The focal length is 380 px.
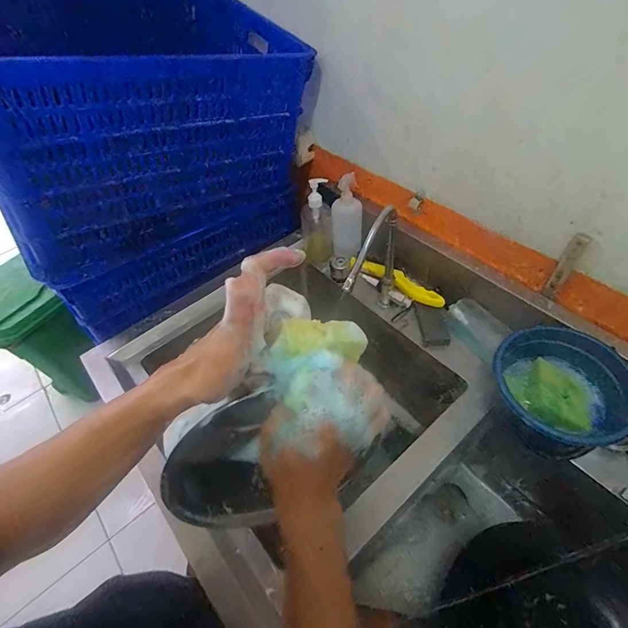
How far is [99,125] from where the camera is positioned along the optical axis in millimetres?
593

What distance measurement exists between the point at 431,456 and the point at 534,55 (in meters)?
0.623

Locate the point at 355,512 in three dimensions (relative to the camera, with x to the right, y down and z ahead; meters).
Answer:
(0.064, 0.307, 0.581)

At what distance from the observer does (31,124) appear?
1.798ft

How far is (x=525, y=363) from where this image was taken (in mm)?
645

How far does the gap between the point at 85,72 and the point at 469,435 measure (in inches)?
35.85

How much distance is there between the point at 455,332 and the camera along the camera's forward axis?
740 millimetres

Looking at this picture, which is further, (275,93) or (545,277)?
(275,93)

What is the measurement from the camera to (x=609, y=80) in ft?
1.646

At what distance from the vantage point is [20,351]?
1346mm

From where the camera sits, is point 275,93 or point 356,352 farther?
point 275,93

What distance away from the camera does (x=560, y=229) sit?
1.933 feet

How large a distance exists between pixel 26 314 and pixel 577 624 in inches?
66.10

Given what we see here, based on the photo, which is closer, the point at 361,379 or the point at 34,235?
the point at 361,379

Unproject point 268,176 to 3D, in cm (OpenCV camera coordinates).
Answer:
(-10.6, -32.4, 88.5)

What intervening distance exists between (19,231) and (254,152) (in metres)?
0.465

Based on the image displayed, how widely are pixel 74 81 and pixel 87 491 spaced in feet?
1.776

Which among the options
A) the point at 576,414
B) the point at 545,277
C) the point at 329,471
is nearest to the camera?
the point at 329,471

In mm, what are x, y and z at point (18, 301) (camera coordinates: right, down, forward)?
(-1015, -44, 1293)

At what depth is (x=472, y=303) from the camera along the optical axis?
73.1 centimetres

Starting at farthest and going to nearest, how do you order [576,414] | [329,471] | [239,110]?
[239,110] > [576,414] > [329,471]

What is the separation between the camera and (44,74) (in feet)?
1.648

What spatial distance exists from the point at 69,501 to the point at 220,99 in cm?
66.7
